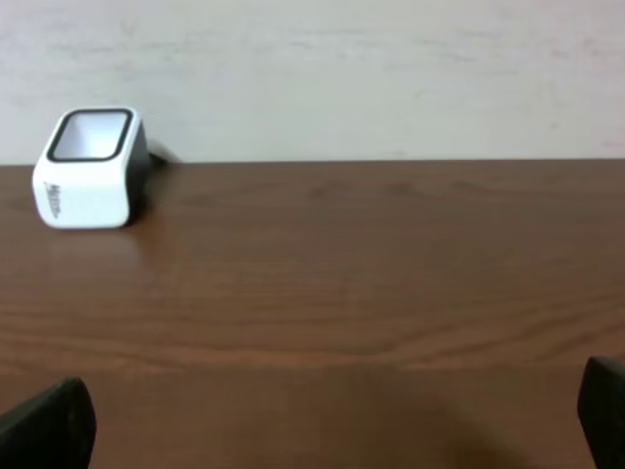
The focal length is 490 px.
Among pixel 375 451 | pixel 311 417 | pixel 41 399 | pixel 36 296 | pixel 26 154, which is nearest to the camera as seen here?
pixel 41 399

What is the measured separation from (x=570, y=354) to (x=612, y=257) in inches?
5.70

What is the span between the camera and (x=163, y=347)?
1.109ft

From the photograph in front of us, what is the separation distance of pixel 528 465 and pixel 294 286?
0.207 metres

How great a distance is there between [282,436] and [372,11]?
43.6 cm

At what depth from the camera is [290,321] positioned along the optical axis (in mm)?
357

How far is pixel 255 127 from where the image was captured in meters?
0.584

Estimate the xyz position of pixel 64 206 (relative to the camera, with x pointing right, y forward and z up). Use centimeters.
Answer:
(-23.4, 46.1, 2.6)

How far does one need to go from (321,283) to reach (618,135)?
0.441 meters

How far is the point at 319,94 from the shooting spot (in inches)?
22.16

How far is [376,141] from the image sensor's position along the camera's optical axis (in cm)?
59.1

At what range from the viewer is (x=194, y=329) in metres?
0.352

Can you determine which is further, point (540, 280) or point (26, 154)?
point (26, 154)

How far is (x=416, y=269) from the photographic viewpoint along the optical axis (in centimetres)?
40.8

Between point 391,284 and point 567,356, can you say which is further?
point 391,284

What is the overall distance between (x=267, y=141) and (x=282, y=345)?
1.056ft

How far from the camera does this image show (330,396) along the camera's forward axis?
29.8 centimetres

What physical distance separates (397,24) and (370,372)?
384mm

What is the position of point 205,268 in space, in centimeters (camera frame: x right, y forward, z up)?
(-9.2, 41.9, -2.9)

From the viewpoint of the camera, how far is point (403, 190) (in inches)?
20.97

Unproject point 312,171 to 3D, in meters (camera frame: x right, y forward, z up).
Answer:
(0.000, 0.584, 0.076)

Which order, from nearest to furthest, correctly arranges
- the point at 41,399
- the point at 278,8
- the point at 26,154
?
the point at 41,399, the point at 278,8, the point at 26,154

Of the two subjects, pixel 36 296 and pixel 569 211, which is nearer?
pixel 36 296
